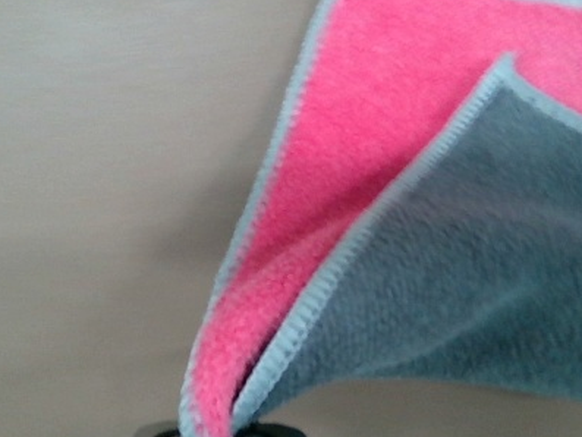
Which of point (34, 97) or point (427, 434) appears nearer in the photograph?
point (34, 97)

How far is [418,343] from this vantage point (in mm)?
167

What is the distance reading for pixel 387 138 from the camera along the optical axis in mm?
182

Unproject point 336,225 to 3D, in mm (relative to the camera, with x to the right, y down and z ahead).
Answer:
(13, 2, 169)

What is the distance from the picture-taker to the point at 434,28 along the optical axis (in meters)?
0.180

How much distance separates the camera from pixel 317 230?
17.0 centimetres

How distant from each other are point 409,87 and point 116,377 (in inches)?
5.70

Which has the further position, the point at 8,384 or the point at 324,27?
the point at 8,384

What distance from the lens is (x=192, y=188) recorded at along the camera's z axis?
0.193m

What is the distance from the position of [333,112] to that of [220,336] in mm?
84

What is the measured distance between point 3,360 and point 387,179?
0.500 ft

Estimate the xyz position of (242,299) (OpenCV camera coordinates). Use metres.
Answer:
(-0.012, 0.020, 0.142)

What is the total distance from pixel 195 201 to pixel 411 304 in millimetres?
79

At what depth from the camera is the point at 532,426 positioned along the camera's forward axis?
21.0 centimetres

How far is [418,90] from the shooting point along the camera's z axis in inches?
7.14

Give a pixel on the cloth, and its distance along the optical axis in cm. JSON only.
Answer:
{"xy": [441, 207], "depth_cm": 17.4}

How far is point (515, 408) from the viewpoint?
209mm

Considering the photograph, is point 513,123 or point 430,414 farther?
point 430,414
